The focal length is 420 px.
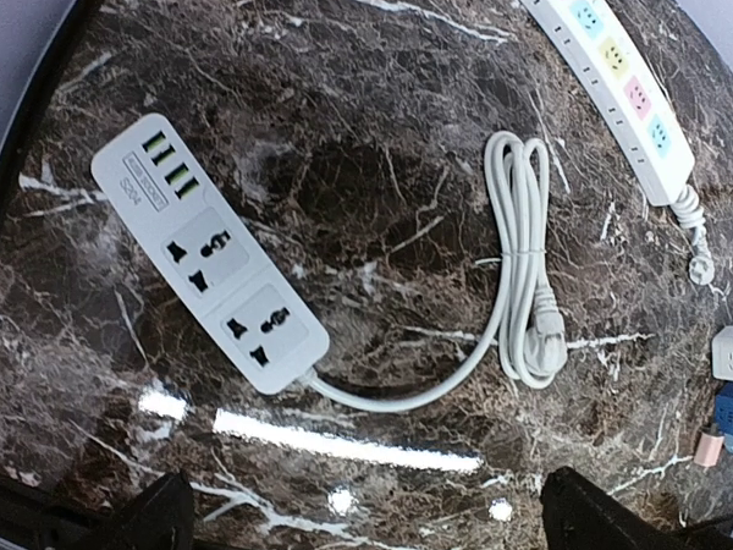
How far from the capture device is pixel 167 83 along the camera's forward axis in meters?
0.214

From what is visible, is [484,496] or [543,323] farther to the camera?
[484,496]

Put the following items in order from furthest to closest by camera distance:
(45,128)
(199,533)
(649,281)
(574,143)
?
1. (649,281)
2. (574,143)
3. (199,533)
4. (45,128)

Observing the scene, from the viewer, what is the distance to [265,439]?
0.788 feet

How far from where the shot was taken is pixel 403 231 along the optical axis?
263 millimetres

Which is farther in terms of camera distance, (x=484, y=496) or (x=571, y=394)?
(x=571, y=394)

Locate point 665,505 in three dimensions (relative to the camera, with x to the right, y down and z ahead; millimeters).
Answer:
(394, 301, 396)

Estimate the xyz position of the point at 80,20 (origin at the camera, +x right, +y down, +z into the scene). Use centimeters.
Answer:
(-18.4, -16.4, 19.1)

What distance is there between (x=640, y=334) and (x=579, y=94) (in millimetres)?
232

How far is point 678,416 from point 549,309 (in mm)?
321

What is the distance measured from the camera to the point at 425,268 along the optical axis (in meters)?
0.269

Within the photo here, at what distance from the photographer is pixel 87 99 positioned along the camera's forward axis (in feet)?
0.650

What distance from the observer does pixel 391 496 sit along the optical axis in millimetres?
268

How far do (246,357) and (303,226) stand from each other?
0.084 meters

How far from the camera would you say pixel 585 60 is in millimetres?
286

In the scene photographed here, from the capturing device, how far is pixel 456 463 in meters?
0.283

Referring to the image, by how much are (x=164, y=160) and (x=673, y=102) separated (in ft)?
1.660

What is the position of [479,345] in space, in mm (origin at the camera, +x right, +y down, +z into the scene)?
(77, 47, 275)

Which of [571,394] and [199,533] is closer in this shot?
[199,533]

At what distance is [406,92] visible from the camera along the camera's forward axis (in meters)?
0.260

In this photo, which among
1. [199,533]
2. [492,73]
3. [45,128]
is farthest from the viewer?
[492,73]

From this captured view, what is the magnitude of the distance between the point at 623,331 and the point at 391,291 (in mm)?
238

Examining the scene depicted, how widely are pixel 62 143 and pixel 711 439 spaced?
2.375ft
